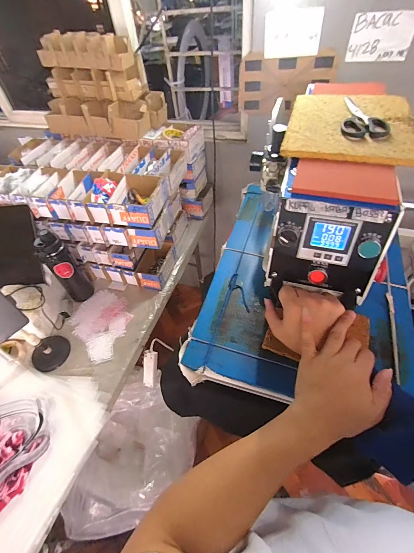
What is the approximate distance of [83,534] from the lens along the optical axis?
0.805 meters

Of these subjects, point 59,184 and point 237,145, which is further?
point 237,145

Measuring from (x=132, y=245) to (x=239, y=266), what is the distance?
375mm

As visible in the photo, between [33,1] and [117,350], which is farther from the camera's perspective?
[33,1]

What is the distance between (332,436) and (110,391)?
0.613m

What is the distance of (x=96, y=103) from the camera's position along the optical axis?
1.001 metres

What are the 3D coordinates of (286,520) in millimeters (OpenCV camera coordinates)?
(93, 285, 317)

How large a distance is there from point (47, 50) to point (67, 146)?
30.1cm

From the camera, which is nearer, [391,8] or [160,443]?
[391,8]

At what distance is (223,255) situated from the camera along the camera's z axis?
678 mm

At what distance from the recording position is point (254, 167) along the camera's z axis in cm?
60.0

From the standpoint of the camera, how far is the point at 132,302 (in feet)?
3.033

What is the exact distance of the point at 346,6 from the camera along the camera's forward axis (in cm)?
71.1

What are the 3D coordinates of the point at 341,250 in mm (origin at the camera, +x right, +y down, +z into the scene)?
(196, -37, 395)

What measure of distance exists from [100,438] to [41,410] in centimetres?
49.7

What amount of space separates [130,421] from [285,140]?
116.4cm

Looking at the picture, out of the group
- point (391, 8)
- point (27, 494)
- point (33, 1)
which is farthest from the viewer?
point (33, 1)

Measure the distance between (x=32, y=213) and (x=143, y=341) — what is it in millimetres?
524

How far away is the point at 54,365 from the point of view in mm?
803

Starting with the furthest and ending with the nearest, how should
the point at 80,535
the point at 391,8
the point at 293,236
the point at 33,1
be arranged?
1. the point at 33,1
2. the point at 80,535
3. the point at 391,8
4. the point at 293,236

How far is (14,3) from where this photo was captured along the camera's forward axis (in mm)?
1283

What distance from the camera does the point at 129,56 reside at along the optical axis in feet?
2.904

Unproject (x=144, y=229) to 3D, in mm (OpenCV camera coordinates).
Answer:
(-183, -137, 793)
